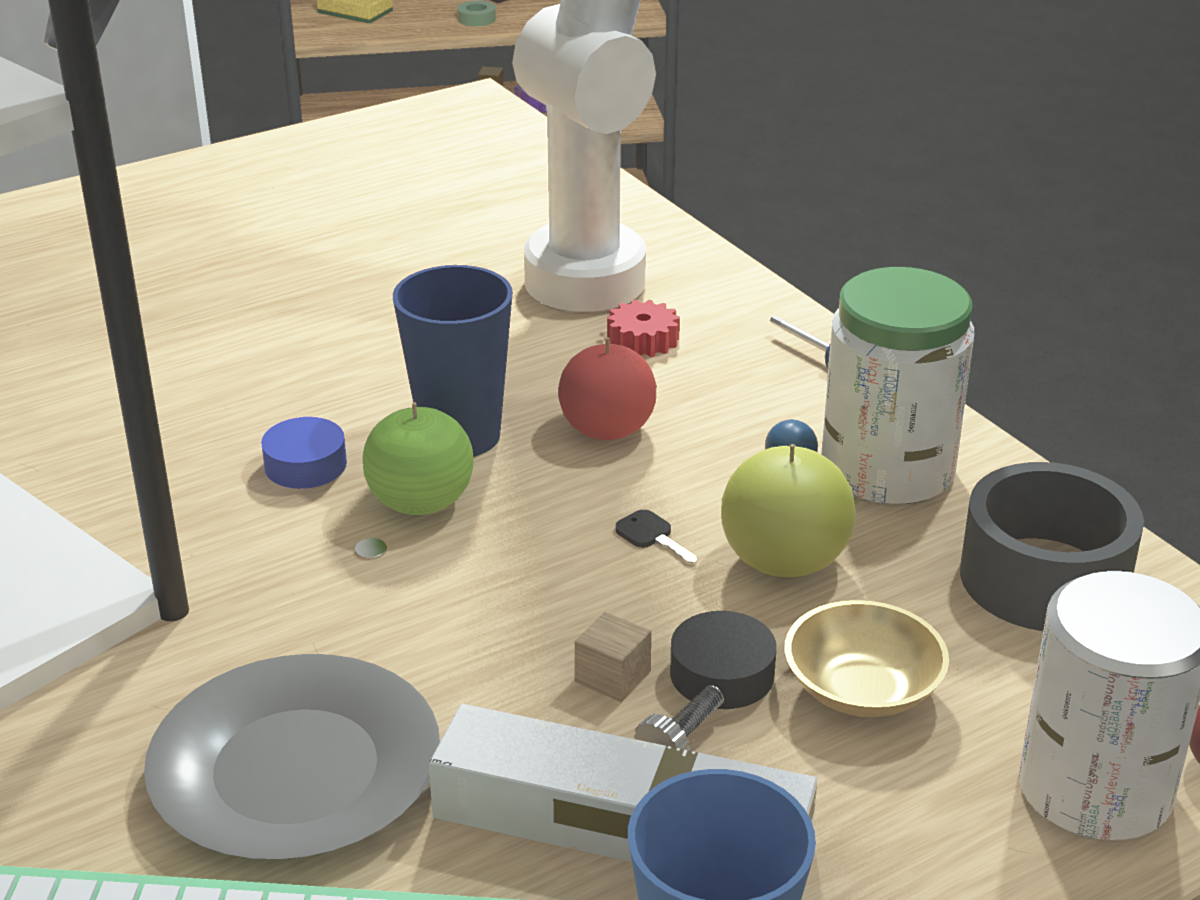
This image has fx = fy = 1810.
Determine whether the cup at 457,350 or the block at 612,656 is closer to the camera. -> The block.
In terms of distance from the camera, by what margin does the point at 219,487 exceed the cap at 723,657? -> 6.4 in.
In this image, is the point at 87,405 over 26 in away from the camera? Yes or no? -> Yes.
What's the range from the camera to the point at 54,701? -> 36.8 in.
